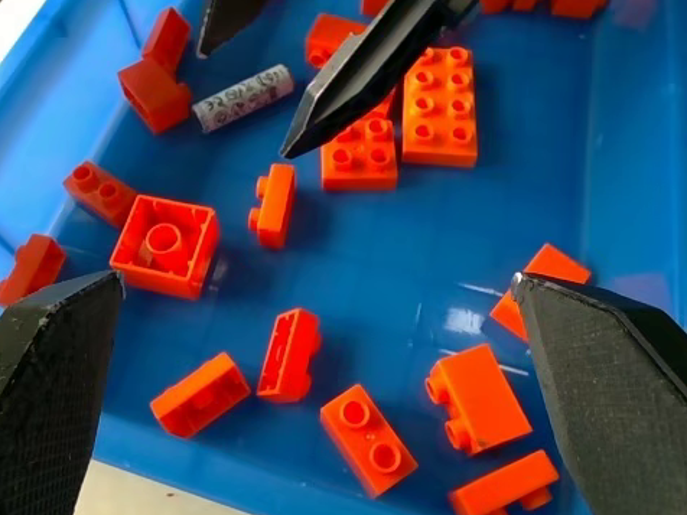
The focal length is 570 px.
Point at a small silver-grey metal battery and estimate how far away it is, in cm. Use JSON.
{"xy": [270, 85], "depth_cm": 24.7}
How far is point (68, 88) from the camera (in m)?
0.223
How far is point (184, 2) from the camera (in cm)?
28.9
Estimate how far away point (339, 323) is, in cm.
20.8
